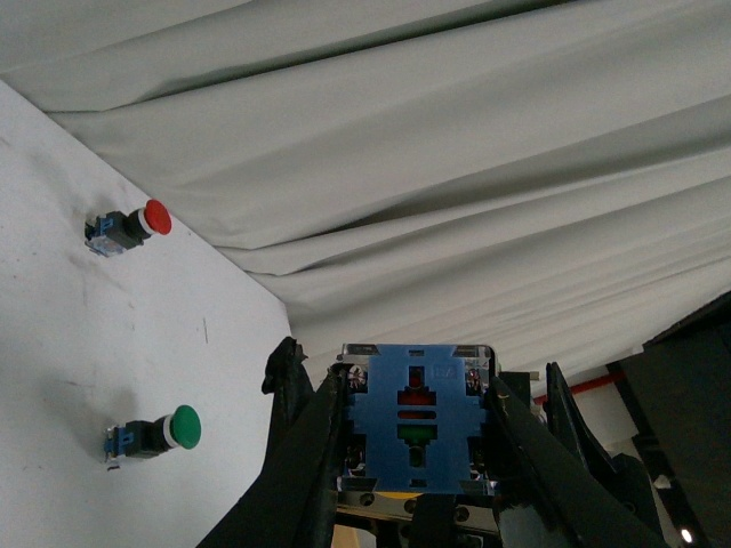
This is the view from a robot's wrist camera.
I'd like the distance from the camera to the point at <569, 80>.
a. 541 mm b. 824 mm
a
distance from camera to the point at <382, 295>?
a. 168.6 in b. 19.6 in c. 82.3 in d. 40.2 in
d
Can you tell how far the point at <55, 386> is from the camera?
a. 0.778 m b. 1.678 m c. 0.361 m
c
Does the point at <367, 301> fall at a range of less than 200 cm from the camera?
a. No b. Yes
b
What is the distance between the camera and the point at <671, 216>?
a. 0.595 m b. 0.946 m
b
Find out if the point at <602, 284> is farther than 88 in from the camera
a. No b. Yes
a
